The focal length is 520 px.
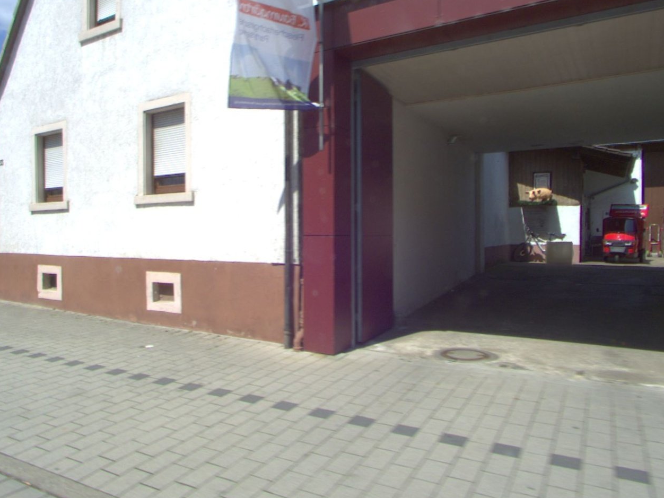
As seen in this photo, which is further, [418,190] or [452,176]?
[452,176]

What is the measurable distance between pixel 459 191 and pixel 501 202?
5946mm

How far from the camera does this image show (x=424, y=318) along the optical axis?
890cm

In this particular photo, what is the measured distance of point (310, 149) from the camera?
6263mm

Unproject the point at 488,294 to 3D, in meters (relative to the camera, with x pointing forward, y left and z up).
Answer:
(11.44, -3.27, -0.91)

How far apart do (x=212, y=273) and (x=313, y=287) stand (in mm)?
1757

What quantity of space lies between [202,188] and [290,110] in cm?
203

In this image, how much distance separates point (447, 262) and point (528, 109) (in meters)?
3.60

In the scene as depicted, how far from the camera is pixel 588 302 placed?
34.0 feet

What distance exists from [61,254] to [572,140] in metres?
11.2

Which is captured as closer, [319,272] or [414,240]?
[319,272]

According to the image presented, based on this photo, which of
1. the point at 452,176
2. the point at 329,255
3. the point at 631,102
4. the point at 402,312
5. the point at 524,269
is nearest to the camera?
the point at 329,255

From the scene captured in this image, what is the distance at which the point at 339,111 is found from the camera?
6202 millimetres

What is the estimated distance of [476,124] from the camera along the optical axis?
1053cm

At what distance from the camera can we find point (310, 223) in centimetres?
630

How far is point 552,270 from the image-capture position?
1540cm

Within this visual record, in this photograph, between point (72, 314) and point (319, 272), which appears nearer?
point (319, 272)

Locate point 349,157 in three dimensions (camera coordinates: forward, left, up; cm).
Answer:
(646, -20, 108)

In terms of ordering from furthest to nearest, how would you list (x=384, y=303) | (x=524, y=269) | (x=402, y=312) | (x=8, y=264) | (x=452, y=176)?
(x=524, y=269) → (x=452, y=176) → (x=8, y=264) → (x=402, y=312) → (x=384, y=303)

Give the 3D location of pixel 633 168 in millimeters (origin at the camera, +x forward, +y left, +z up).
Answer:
(20161, -10916, 2836)

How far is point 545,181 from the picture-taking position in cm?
1906

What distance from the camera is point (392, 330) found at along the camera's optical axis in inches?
311

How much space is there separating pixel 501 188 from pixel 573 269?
358 centimetres
